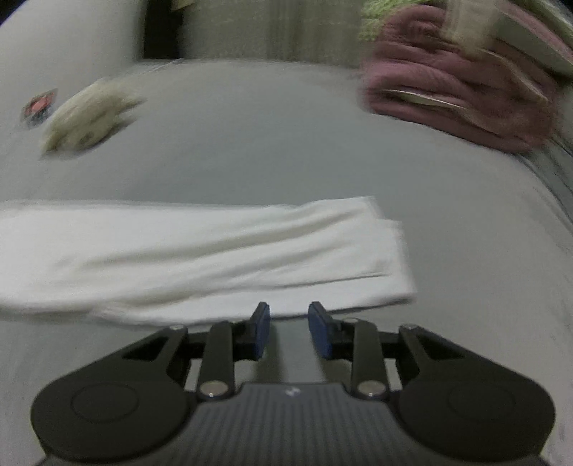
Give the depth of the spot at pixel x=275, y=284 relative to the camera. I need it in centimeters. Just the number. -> 20.2
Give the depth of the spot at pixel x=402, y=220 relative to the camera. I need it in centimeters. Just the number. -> 26.4
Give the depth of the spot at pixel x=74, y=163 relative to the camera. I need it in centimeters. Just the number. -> 34.6
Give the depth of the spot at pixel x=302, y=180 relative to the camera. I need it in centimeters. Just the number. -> 30.5
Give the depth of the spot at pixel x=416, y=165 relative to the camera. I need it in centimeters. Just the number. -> 35.8
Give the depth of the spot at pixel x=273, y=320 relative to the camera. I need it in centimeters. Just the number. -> 18.4
